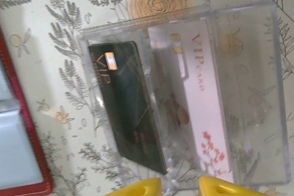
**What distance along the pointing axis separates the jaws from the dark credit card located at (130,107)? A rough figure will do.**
8 centimeters

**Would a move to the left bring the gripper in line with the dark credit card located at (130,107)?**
yes

